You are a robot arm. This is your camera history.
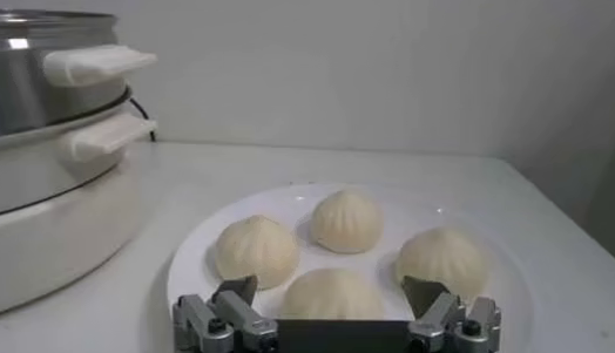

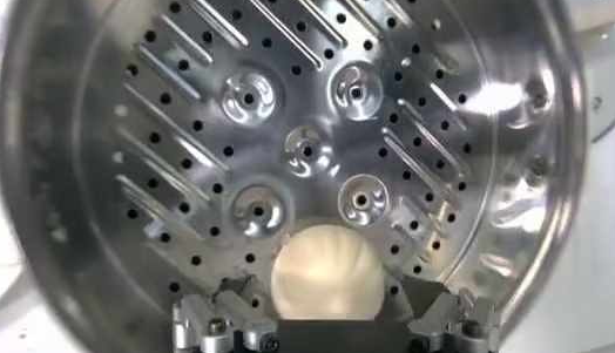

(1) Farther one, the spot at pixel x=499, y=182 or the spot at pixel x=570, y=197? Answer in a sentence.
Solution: I'd go with the spot at pixel x=499, y=182.
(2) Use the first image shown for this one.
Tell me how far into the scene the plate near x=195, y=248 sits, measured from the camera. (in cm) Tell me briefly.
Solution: Looks like 35.9 centimetres.
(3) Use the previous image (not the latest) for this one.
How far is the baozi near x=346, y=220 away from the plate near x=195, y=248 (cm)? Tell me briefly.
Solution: 14.8 centimetres or so.
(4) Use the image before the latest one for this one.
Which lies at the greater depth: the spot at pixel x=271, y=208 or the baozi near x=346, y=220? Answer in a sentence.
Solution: That's the spot at pixel x=271, y=208.
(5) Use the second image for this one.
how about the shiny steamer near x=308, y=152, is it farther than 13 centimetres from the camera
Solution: Yep.
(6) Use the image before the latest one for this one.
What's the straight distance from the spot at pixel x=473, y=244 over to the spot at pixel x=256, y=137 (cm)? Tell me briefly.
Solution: Best guess: 44.3 centimetres.
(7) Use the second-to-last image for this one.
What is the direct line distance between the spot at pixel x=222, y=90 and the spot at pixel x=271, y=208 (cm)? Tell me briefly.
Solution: Looks like 28.9 centimetres.
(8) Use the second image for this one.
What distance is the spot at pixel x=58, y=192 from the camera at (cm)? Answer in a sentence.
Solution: I'd say 19.9 centimetres.
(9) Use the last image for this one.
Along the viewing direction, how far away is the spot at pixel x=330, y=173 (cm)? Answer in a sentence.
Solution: That's 26.6 centimetres.
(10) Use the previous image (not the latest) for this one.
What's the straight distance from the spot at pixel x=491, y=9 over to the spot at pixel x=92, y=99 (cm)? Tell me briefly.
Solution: About 55.1 centimetres.
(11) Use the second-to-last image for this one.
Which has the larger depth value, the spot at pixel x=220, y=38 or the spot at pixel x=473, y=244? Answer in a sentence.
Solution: The spot at pixel x=220, y=38 is more distant.
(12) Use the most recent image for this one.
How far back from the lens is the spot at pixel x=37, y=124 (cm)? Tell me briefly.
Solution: Close to 18.5 centimetres.
